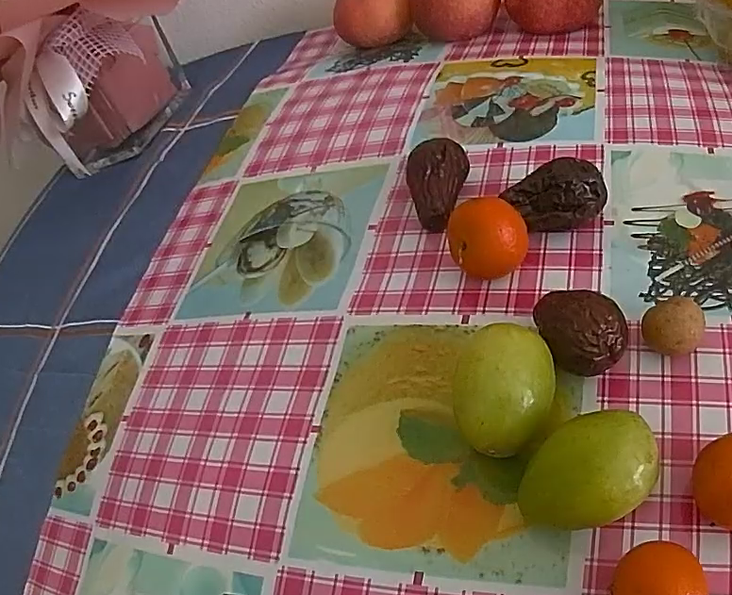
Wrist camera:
Determine whether pixel (307, 133) is located at a distance greater than 900 millimetres from the camera.
No.
Tell me the distance from the camera to pixel (273, 433). Roughly is fine. Say it as you would aloud.
Two hundred sixty-one millimetres.
What depth does the camera see pixel (525, 591) at? Roughly is fine. Say it as you would aloud.
One hundred seventy-eight millimetres.
Let me know the depth of pixel (185, 404). Roughly is fine. Say it as you would aloud.
Two hundred ninety-three millimetres.
depth of pixel (59, 371)
Roughly is fine. Say it as you would aloud.
Three hundred sixty-one millimetres.
